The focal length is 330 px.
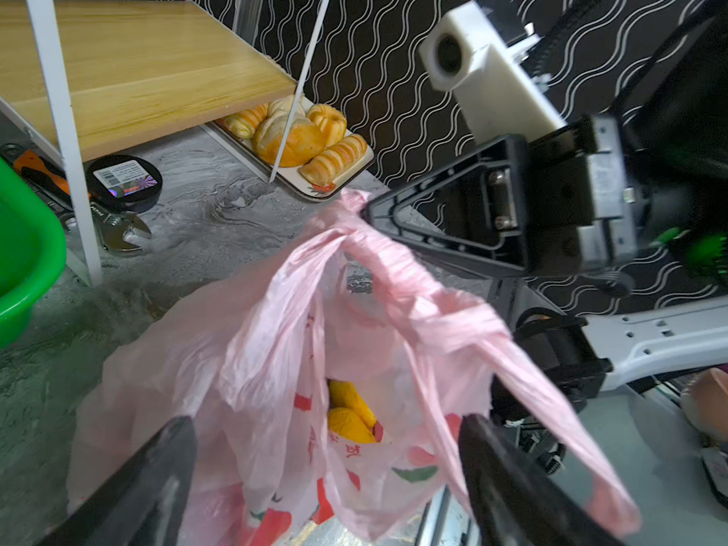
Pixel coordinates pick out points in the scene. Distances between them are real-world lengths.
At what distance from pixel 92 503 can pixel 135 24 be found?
0.443 metres

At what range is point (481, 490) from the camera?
0.093 metres

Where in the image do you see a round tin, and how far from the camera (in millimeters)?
(125,180), 374 millimeters

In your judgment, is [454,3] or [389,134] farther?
[389,134]

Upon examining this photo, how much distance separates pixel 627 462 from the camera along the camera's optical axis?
54.4 centimetres

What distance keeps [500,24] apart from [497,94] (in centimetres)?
3.2

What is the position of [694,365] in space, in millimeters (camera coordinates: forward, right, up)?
(361, 311, -80)

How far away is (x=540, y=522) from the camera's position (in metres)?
0.069

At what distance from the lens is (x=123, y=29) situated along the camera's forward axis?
308 mm

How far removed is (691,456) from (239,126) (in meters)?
0.895

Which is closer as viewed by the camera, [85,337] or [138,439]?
[138,439]

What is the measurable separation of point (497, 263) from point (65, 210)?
43.7cm

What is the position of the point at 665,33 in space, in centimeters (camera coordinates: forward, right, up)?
(44.3, 38.0, 28.5)

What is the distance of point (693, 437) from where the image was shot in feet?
2.147

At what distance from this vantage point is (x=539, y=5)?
1.564 feet

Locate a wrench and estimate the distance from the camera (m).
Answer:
(121,228), 0.351 m

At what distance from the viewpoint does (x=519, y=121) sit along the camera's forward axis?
185 mm

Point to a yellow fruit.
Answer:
[349, 413]

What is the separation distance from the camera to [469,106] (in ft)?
0.671

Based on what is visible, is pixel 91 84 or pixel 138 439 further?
pixel 91 84
